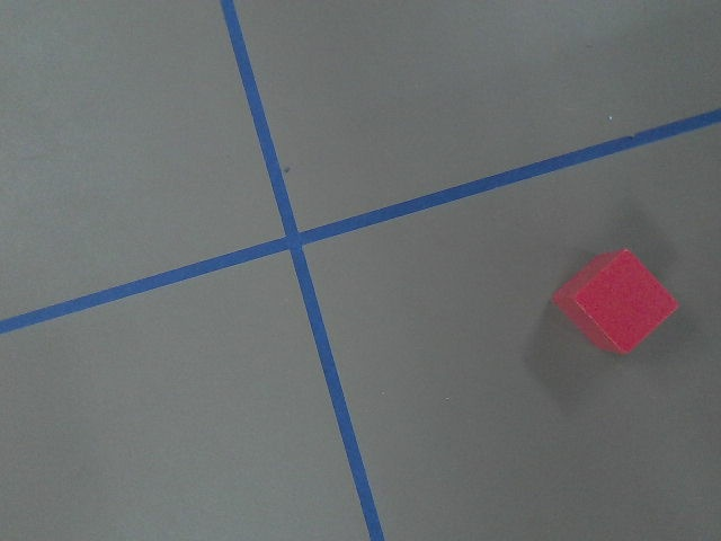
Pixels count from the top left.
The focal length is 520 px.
1. distance camera the point at (x=328, y=436)
(in cm)
39.7
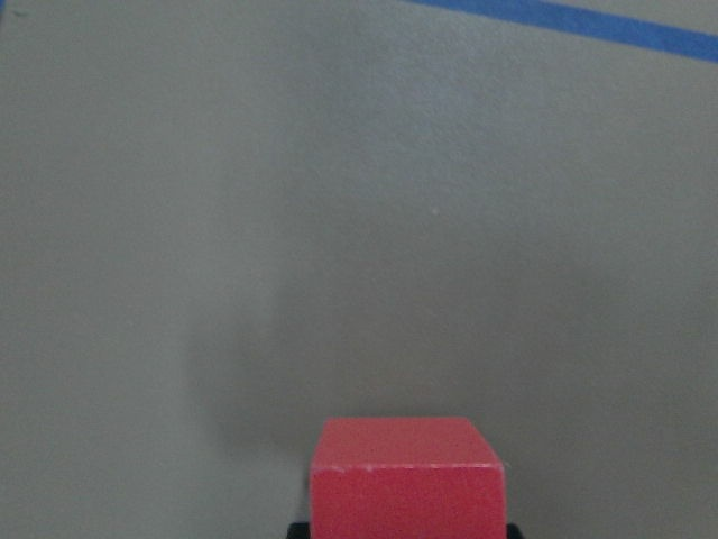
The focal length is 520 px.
2. distance camera the point at (x=153, y=338)
(in cm)
19.1
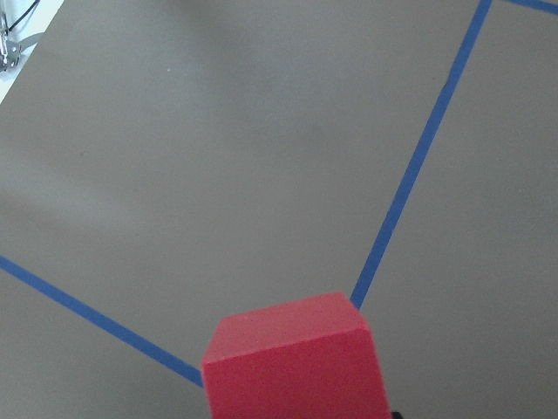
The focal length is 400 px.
3. distance camera the point at (x=58, y=133)
(in cm)
39.2
